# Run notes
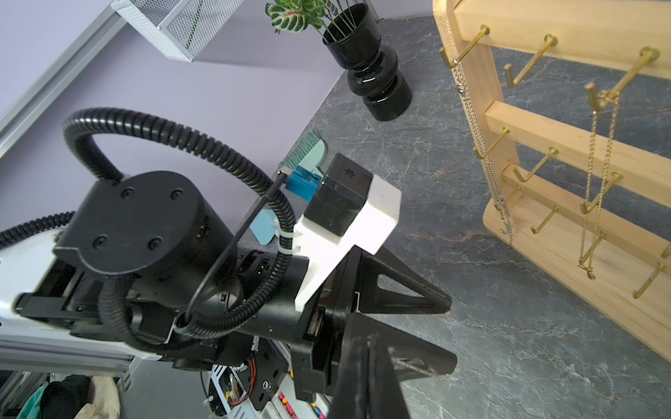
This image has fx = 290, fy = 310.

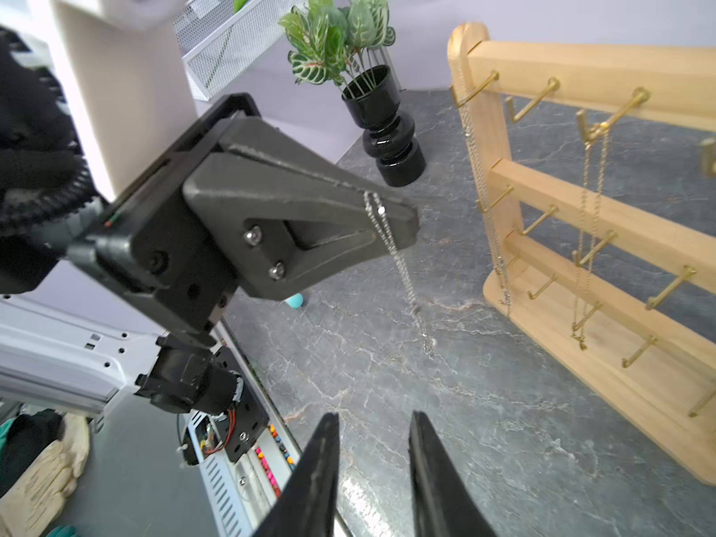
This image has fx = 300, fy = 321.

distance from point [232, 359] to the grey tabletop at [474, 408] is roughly 40.6 cm
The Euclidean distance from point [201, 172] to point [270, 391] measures 43.0 cm.
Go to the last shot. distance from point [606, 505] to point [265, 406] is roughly 40.7 cm
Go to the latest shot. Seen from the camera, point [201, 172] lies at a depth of 10.5 cm.
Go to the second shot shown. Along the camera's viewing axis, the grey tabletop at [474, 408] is 32.6 cm out.
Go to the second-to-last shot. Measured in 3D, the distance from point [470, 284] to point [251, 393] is 34.9 cm.
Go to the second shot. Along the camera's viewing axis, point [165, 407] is 40.4 cm out.
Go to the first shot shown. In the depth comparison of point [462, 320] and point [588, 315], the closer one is point [588, 315].
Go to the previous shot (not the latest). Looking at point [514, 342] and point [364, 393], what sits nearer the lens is point [364, 393].
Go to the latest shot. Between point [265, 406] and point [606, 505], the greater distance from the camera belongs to point [265, 406].
